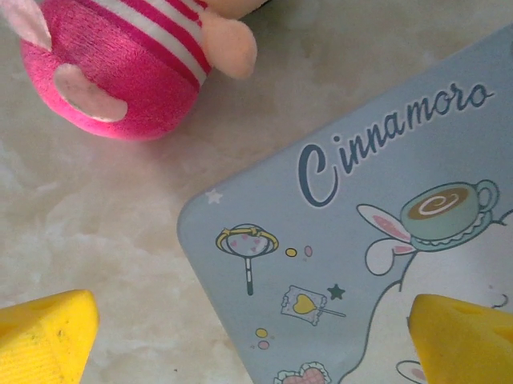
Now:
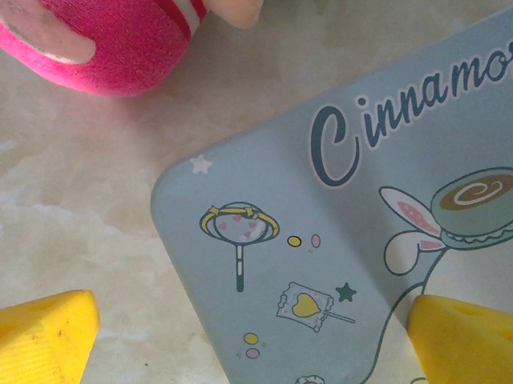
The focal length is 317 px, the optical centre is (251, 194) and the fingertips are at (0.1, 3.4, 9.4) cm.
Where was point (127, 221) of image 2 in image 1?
[154, 243]
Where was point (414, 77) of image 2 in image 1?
[377, 116]
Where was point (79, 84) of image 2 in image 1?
[113, 134]
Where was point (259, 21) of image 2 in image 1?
[254, 71]
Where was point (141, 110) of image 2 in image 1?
[161, 148]
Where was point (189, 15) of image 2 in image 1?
[197, 73]
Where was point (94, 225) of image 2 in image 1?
[126, 248]
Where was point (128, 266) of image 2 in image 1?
[156, 282]
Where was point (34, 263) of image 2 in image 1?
[76, 284]
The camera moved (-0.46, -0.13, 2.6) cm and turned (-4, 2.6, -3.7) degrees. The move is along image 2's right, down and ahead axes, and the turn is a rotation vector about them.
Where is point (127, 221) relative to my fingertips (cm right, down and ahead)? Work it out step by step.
Same point in image 1: (154, 243)
Lens distortion: small, but there's too little parallax to triangulate reliably
Depth ≈ 16.4 cm
Right of the camera = (x − centre x) × depth / focal length = (127 − 251) × 16.4 / 317 = -6.4 cm
Down from the camera = (y − centre y) × depth / focal length = (221 − 194) × 16.4 / 317 = 1.4 cm
From the fingertips = (right, down, depth) − fingertips = (-6.4, 1.4, 16.4) − (0.1, 3.4, 9.4) = (-6.5, -2.0, 7.0) cm
Would closing now pinch that exact spot? no
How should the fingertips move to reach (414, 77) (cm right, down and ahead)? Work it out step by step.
Same point in image 1: (377, 116)
Lens distortion: small
Corrected for the turn = (377, 116) rotated by (4, -2.6, 3.7) degrees = (368, 102)
Parallax in x = 368 − 414 = -46 px
Pixels from centre = 368 − 251 = 117 px
Depth = (focal length × move right − pixels from centre × move ahead) / parallax = (317 × (-0.46) − 117 × 2.6) / (-46) = (-145.82 − 304.2) / (-46) = -450.02 / (-46) = 9.8 cm
Right of the camera = (x − centre x) × depth / focal length = (414 − 251) × 9.8 / 317 = 5.0 cm
Down from the camera = (y − centre y) × depth / focal length = (77 − 194) × 9.8 / 317 = -3.6 cm
From the fingertips = (right, down, depth) − fingertips = (5.0, -3.6, 9.8) − (0.1, 3.4, 9.4) = (4.9, -7.0, 0.4) cm
Would closing now pinch that exact spot? no
